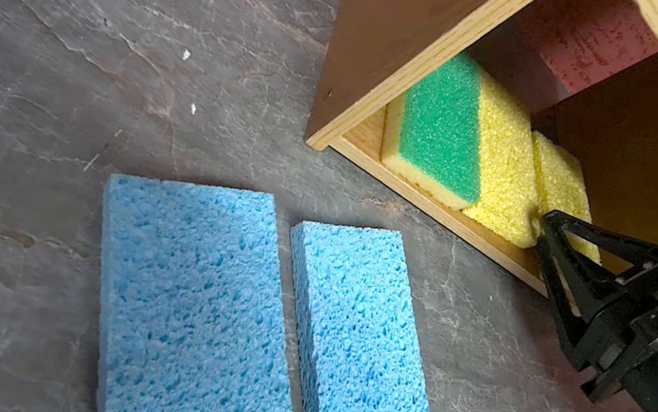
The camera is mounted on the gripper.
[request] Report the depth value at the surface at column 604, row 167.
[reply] Approximately 0.450m
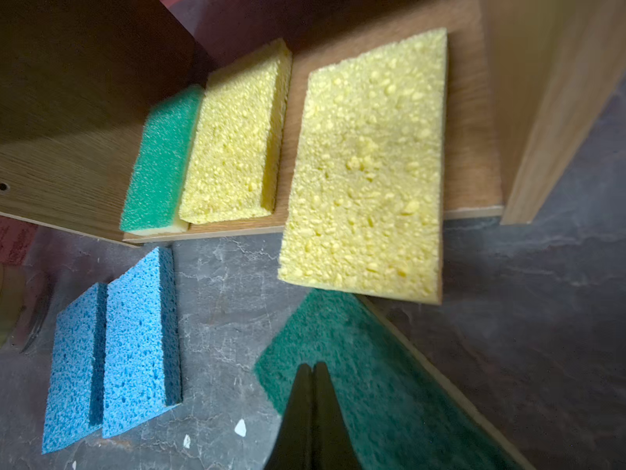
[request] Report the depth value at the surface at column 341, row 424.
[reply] Approximately 0.068m
